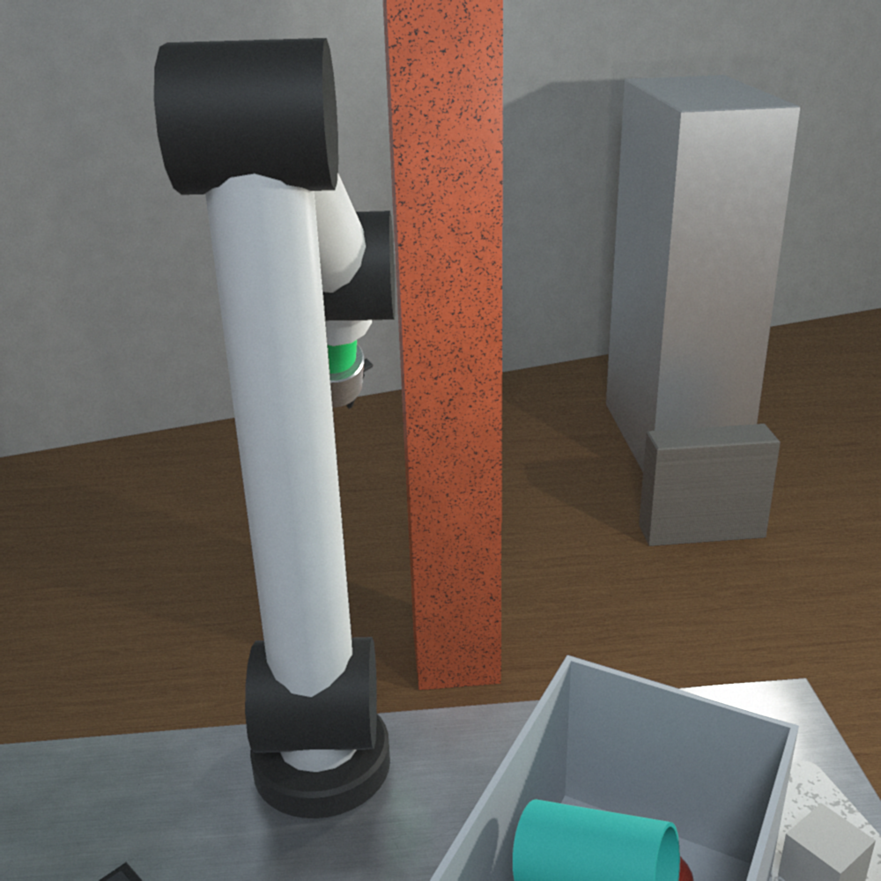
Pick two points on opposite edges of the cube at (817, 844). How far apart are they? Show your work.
Actual size ≈ 7.0 cm
Opposite edges: (785, 838), (871, 855)
Size in the image = sqrt((871 - 785)^2 + (855 - 838)^2) = 88 px
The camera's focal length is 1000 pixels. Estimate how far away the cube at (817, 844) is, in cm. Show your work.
Distance from the camera = focal length * actual size / size in the image = 1000 * 7.0 / 88 = 79.5 cm
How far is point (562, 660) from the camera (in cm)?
229.5
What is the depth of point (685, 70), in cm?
345.8
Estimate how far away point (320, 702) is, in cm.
91.3
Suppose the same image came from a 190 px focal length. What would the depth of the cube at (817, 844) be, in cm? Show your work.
Distance from the camera = focal length * actual size / size in the image = 190 * 7.0 / 88 = 15.1 cm
